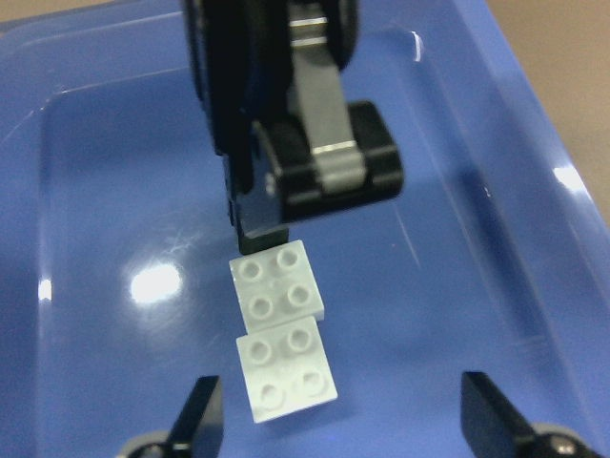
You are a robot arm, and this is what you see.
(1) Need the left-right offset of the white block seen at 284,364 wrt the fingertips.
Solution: 0.02 m to the left
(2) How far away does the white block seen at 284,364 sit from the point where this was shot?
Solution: 0.17 m
